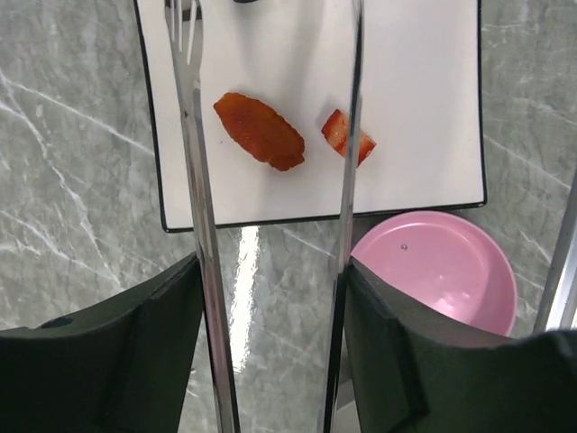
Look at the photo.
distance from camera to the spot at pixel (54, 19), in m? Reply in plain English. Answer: The distance between the lens and the spot at pixel (54, 19) is 0.246 m.
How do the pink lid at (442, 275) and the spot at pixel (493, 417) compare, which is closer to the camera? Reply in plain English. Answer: Of the pink lid at (442, 275) and the spot at pixel (493, 417), the lower depth value goes to the spot at pixel (493, 417).
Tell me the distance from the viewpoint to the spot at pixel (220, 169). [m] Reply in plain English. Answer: Looking through the camera, the spot at pixel (220, 169) is about 0.240 m away.
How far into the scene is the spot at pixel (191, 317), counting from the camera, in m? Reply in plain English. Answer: Looking through the camera, the spot at pixel (191, 317) is about 0.125 m away.
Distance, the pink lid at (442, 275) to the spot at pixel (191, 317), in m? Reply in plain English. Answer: The vector from the pink lid at (442, 275) to the spot at pixel (191, 317) has a length of 0.192 m.
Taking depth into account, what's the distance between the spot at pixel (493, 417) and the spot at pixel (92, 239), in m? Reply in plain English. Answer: The spot at pixel (493, 417) and the spot at pixel (92, 239) sit about 0.288 m from each other.
